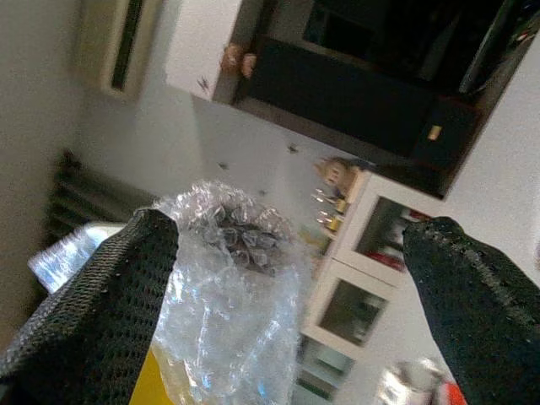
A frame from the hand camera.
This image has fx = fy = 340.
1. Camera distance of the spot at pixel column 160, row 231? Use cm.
Estimated at 8.6 cm.
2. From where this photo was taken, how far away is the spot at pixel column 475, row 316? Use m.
Roughly 0.068 m.
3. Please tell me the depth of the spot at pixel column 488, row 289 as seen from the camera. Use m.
0.065 m.
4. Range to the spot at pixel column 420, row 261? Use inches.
3.5 in.
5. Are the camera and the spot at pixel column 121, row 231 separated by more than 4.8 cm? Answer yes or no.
yes
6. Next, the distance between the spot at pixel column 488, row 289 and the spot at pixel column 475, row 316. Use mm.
I get 7 mm.
